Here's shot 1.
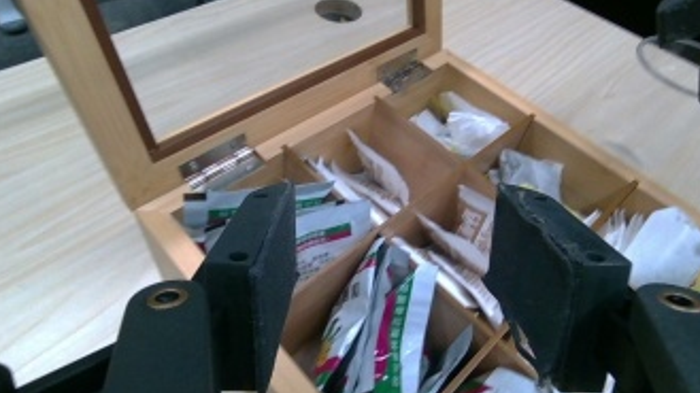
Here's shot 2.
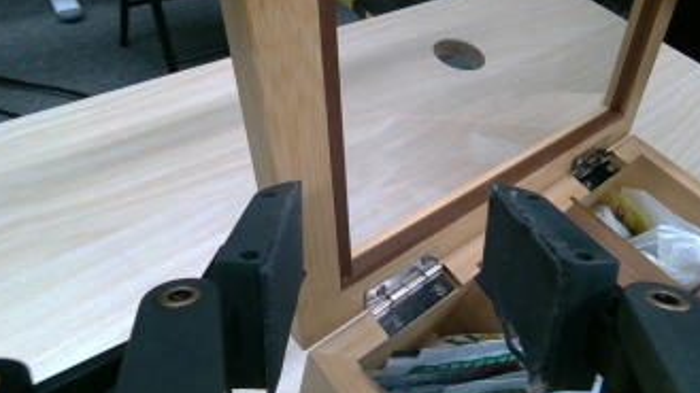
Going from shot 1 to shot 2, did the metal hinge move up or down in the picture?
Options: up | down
down
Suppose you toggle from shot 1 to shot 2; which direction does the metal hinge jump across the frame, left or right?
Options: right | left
right
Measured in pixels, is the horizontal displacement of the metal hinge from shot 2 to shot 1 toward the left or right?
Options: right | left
left
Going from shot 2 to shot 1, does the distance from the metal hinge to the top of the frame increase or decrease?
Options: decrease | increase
decrease
